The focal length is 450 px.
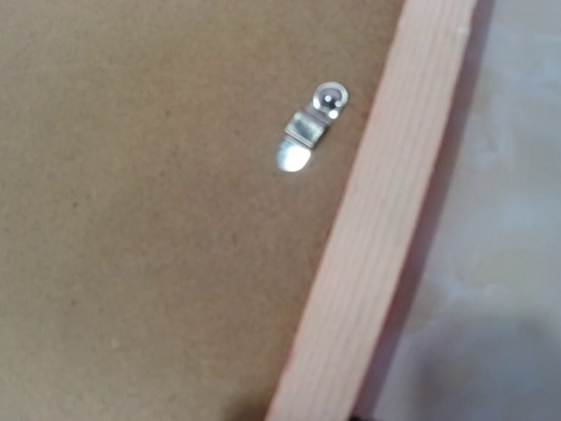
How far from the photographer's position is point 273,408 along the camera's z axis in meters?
0.095

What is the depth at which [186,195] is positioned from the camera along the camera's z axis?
0.112 meters

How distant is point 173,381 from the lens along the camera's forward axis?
10.5 centimetres

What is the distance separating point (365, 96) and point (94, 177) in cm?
7.4

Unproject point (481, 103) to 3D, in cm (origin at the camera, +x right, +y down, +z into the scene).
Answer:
(5.1, -2.7, 10.4)

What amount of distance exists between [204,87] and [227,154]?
21 millimetres

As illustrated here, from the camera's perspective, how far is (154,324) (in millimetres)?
108

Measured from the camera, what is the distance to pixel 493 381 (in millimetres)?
91

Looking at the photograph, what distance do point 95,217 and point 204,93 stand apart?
44 millimetres

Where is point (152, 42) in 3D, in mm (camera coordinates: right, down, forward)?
(-35, -48, 121)

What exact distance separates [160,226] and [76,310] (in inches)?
1.28

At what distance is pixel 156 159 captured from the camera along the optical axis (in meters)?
0.115

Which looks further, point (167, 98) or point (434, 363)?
point (167, 98)

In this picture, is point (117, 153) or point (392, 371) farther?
point (117, 153)

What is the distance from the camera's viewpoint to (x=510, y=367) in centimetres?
9.1

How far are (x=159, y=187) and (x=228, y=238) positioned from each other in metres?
0.023

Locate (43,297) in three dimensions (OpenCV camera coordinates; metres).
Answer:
(-0.064, 0.024, 0.113)

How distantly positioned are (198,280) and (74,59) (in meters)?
0.077

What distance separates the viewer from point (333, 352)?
9.3cm

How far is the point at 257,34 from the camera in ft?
0.382

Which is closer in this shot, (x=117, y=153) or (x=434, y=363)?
(x=434, y=363)
